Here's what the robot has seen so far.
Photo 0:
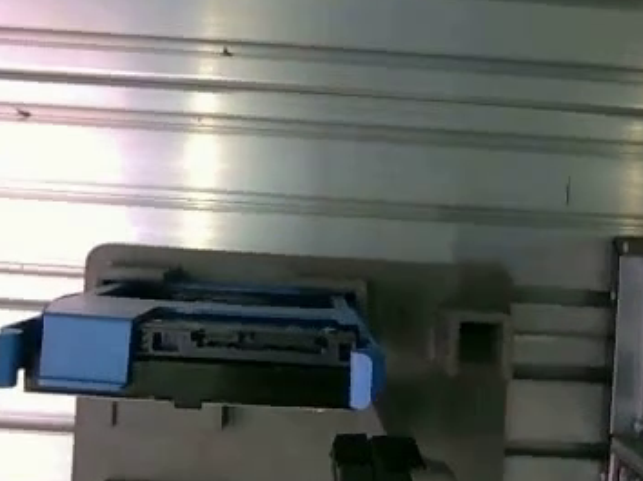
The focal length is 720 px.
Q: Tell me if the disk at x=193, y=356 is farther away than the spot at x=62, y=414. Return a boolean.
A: false
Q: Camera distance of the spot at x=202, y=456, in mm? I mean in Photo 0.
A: 368 mm
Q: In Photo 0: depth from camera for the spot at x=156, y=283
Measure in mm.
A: 352 mm
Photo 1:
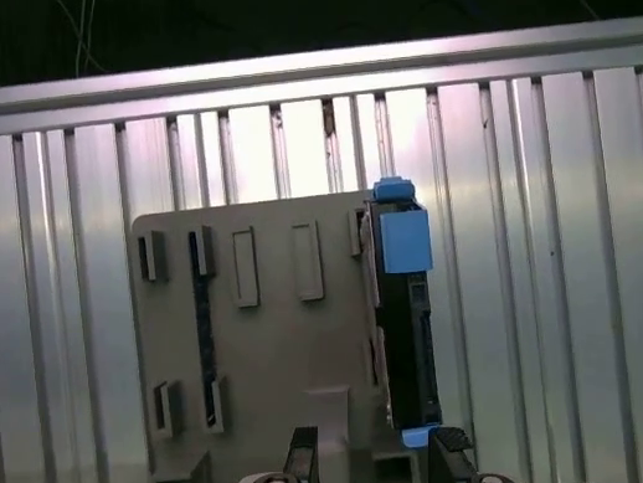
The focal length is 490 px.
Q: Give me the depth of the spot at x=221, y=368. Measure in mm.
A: 362 mm
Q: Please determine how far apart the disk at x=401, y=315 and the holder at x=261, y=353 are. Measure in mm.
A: 175 mm
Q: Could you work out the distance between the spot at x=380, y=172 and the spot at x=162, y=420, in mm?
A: 237 mm
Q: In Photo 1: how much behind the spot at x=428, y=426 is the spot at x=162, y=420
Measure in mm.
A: 141 mm
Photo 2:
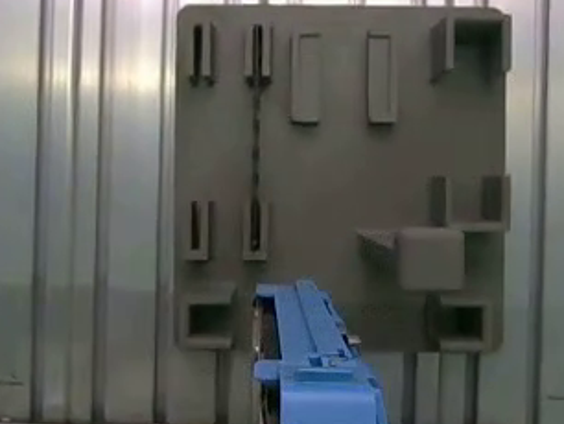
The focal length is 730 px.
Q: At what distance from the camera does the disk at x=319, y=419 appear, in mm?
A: 131 mm
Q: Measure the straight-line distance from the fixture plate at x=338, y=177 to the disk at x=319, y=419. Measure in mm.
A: 335 mm
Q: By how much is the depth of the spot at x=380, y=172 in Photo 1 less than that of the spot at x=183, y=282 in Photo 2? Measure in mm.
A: 89 mm
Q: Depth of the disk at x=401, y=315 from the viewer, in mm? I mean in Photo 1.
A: 212 mm
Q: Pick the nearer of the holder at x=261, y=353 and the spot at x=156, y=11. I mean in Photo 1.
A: the holder at x=261, y=353
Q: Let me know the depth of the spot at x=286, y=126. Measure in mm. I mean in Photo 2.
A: 459 mm
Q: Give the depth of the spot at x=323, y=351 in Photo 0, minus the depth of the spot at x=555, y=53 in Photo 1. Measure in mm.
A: -150 mm
